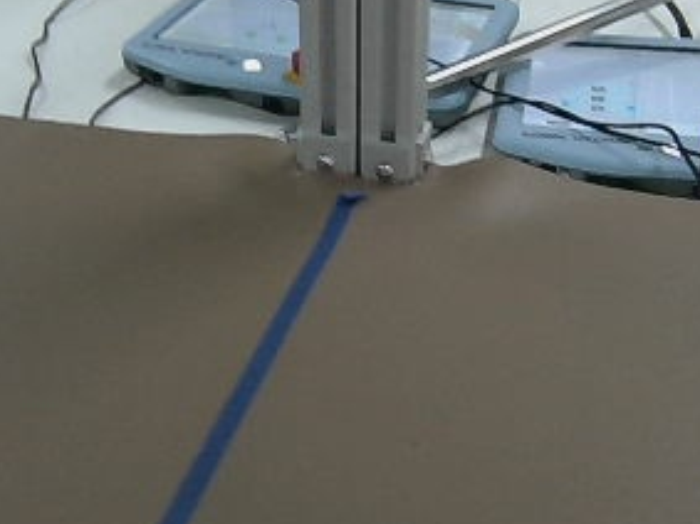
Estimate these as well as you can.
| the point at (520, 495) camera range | 16.5 inches |
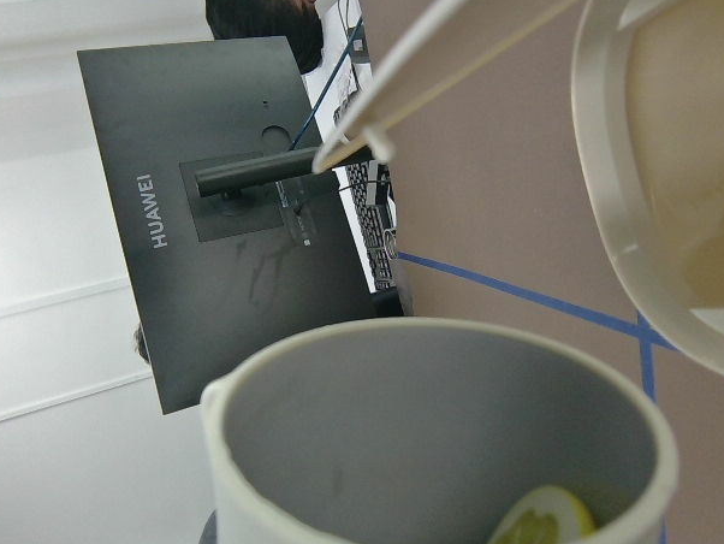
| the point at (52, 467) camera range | 95.5 inches |
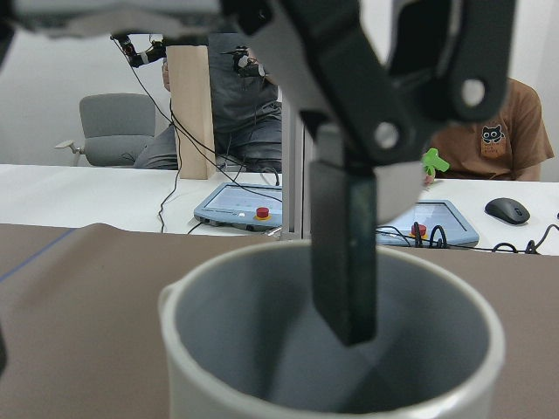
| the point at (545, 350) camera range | 16.2 inches |
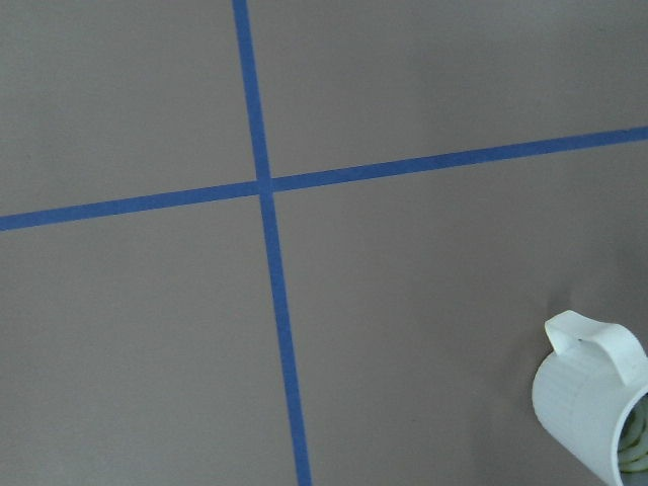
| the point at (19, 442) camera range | 12.9 inches |
